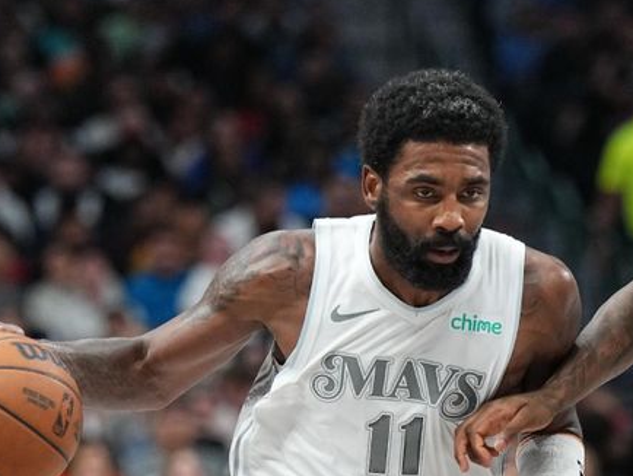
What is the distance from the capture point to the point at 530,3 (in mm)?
34303

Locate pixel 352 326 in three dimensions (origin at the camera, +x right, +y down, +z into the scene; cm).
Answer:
(10, 25, 1079)

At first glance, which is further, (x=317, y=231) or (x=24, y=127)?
(x=24, y=127)

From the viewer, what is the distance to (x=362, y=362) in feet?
35.1

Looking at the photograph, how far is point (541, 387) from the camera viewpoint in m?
10.8

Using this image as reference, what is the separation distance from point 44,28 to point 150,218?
575cm

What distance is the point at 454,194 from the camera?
10.5 metres

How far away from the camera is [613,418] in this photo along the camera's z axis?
78.4 feet

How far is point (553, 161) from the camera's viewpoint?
31.0m

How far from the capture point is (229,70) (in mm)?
31262

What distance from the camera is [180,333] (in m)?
11.0

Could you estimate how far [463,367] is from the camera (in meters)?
10.7

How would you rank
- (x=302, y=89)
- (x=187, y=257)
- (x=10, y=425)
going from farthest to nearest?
(x=302, y=89) > (x=187, y=257) > (x=10, y=425)

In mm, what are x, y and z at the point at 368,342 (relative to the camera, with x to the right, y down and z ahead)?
(145, 292, 10743)

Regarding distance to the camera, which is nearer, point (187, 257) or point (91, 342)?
point (91, 342)

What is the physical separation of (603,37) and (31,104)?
20.9 feet

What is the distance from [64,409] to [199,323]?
51 centimetres

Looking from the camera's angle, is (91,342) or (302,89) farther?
(302,89)

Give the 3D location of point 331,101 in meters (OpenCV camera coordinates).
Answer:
(0.12, -1.11, 31.25)

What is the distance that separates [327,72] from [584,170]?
2366mm

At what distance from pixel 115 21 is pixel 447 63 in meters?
2.79

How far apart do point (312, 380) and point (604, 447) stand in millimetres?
12619

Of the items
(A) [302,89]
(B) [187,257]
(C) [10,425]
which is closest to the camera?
(C) [10,425]
